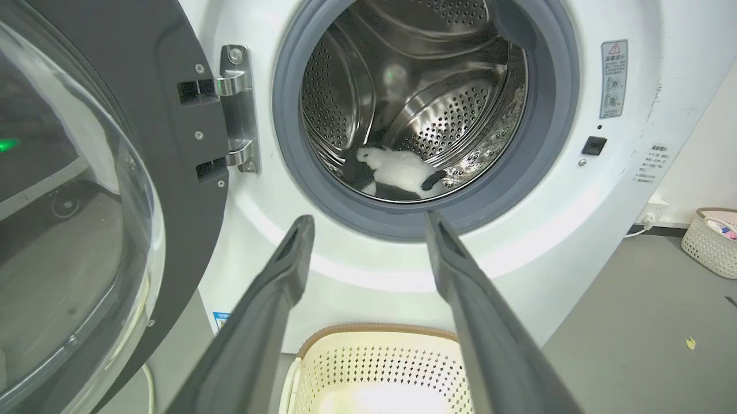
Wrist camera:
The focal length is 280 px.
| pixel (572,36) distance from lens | 280 mm |
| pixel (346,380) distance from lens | 501 mm |
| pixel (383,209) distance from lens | 438 mm |
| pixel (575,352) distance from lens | 620 mm |
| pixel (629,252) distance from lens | 935 mm |
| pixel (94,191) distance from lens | 202 mm |
